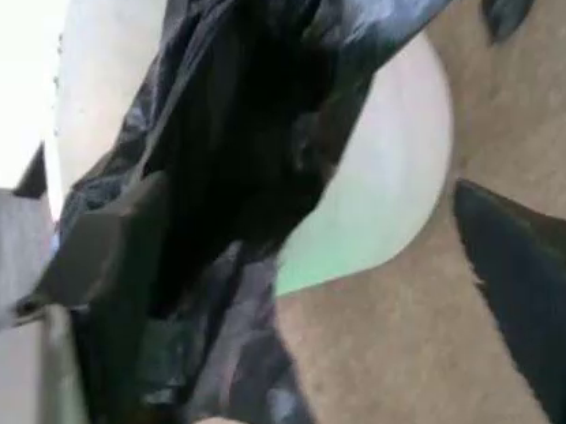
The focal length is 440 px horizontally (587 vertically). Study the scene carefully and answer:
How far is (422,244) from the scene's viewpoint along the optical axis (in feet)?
1.43

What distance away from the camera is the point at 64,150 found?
13.03 inches

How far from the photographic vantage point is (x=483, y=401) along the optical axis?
0.40 m

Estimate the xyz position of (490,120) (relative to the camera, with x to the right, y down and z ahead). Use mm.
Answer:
(184, -61, 402)

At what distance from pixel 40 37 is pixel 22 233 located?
1.369 ft

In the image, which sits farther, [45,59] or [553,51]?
[45,59]

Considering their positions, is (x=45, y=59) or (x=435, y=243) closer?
(x=435, y=243)

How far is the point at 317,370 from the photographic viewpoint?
49.1 centimetres

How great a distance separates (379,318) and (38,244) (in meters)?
0.73

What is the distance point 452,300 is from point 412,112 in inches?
5.50

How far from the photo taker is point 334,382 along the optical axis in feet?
1.56

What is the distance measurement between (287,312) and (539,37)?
0.32 meters

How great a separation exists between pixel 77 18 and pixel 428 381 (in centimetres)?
38.8

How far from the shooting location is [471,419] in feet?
1.31

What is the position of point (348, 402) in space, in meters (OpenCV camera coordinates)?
(0.067, 0.148, 0.467)

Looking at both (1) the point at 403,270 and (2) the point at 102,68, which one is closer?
(2) the point at 102,68

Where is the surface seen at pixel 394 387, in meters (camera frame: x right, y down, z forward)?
(0.108, 0.128, 0.440)

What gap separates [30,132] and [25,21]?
8.15 inches

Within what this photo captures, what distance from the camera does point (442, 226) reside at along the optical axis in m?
0.42

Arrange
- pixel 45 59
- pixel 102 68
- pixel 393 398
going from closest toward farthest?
pixel 102 68, pixel 393 398, pixel 45 59

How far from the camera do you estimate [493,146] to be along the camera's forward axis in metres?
0.40

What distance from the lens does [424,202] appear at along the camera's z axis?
402mm

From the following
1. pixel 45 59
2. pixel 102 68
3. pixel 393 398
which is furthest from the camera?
pixel 45 59
